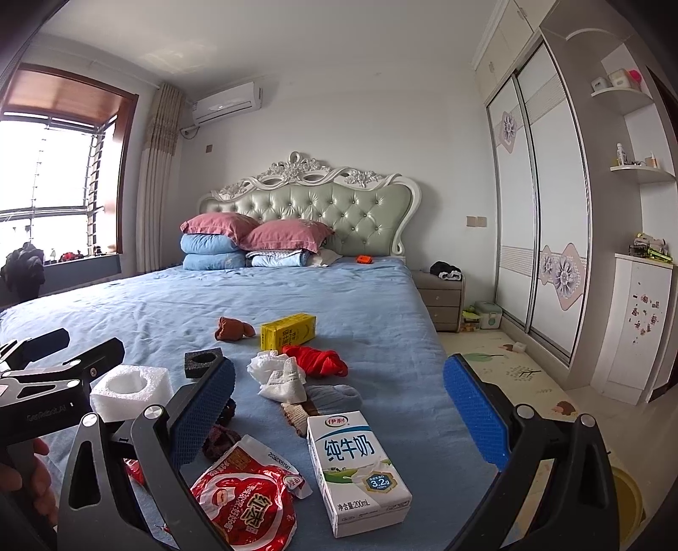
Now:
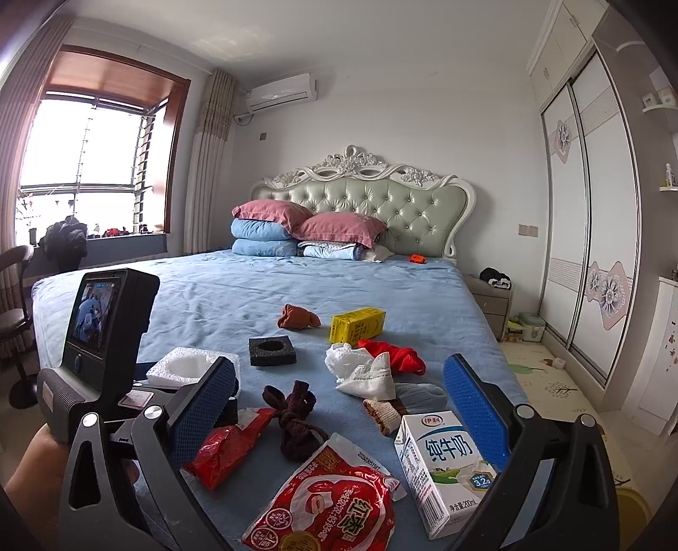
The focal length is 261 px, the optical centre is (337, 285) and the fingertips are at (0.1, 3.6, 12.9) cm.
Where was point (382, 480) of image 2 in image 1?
[283, 477]
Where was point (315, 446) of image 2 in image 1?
[227, 447]
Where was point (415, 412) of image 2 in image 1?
[325, 413]
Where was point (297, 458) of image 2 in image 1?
[214, 458]
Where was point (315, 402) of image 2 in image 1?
[236, 408]
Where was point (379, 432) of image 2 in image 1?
[296, 434]
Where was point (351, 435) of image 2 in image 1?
[267, 437]
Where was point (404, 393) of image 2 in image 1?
[317, 395]
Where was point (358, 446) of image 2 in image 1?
[269, 447]
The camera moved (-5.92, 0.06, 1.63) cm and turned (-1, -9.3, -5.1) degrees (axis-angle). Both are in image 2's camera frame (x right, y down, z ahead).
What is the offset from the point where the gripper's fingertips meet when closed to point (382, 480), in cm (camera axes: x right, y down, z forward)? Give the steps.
Same point in image 1: (283, 477)
Lens distortion: too large to triangulate
Estimated depth ≈ 14.4 cm
Right of the camera ≈ 3.2 cm
Down from the camera ≈ 13.7 cm
Offset = (right, down, depth) − fingertips = (3.2, 13.7, 14.4) − (0.1, 3.6, 12.9) = (3.1, 10.1, 1.5) cm
Between the fingers? no
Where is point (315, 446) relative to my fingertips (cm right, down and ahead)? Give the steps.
Same point in image 1: (227, 447)
Lens distortion: too large to triangulate
Estimated depth ≈ 17.8 cm
Right of the camera ≈ -1.8 cm
Down from the camera ≈ 12.7 cm
Offset = (right, down, depth) − fingertips = (-1.8, 12.7, 17.8) − (0.1, 3.6, 12.9) = (-1.9, 9.1, 4.9) cm
Between the fingers? no
